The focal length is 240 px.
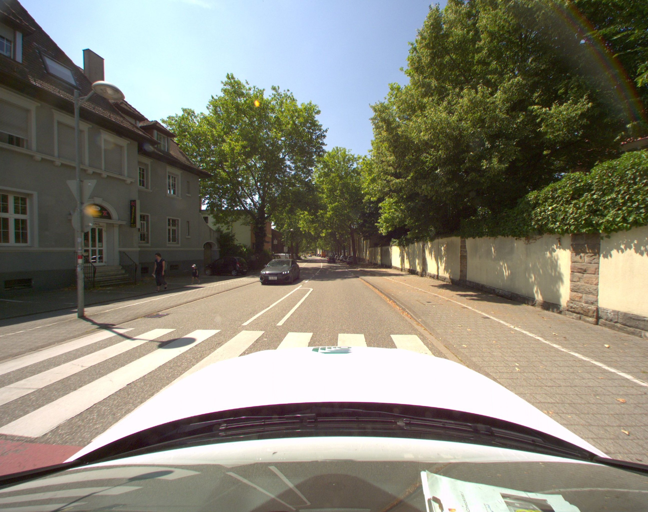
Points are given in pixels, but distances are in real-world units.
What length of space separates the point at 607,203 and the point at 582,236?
95 centimetres

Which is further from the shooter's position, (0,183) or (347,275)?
(347,275)

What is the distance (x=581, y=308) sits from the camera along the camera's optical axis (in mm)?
5132

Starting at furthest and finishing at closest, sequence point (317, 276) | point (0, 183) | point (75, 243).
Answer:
point (317, 276) → point (75, 243) → point (0, 183)

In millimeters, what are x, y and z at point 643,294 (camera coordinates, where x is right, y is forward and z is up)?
(5362, 4125, -668)

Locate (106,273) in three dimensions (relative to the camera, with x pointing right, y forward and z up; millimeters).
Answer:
(-11561, 12604, -955)

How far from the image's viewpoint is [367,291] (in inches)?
410

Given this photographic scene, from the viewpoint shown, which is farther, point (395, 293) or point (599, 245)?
point (395, 293)

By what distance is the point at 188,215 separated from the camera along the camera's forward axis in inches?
791

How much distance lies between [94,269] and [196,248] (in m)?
8.81

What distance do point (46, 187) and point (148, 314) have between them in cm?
962

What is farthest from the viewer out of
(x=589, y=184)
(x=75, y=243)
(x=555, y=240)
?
(x=75, y=243)

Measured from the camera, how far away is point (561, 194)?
5460 mm

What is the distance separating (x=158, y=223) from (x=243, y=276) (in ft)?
23.0

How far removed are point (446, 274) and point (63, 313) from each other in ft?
48.1

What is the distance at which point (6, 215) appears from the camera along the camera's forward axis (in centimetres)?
976

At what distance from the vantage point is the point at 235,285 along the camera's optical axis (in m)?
13.0

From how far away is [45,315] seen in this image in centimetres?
658

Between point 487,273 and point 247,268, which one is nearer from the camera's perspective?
point 487,273

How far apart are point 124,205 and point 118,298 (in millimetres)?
7087

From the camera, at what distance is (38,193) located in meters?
10.4

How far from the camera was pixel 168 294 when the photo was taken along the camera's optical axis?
1022 centimetres

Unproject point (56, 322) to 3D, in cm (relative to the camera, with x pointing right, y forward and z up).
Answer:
(-652, 582, -161)
